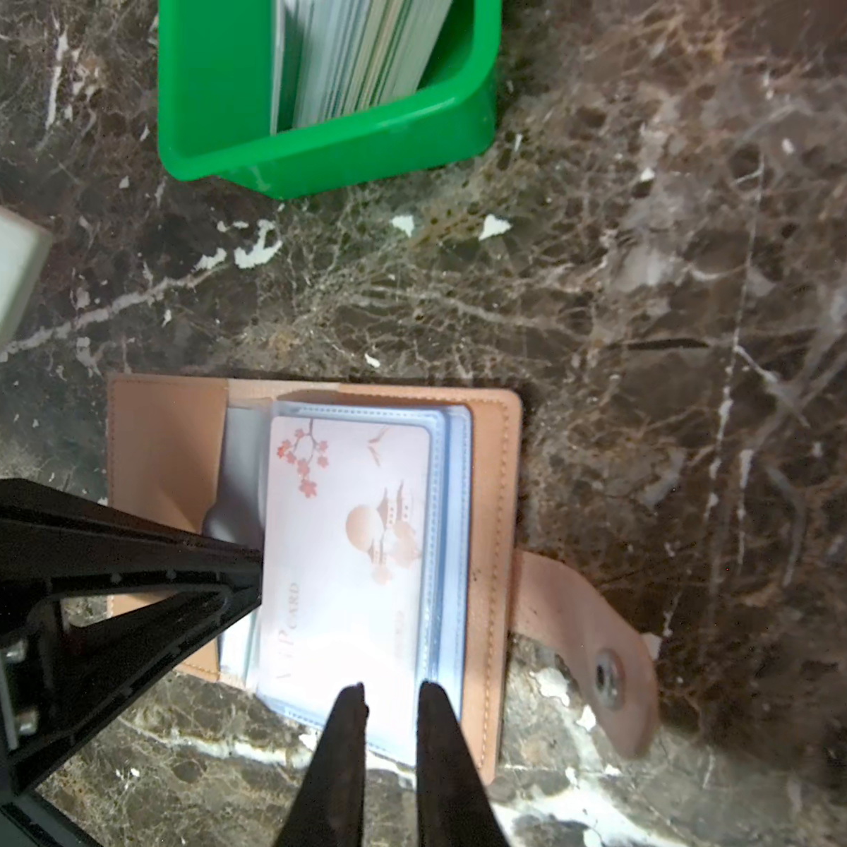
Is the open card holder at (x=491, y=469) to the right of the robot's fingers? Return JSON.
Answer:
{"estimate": true}
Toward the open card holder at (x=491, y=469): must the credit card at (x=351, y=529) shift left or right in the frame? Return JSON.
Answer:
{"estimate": "right"}
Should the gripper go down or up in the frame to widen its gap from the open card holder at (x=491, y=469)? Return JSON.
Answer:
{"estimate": "down"}
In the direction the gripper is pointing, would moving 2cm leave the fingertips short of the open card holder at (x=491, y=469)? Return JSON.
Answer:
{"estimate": true}
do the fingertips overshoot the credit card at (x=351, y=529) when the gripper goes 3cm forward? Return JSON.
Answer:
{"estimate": false}
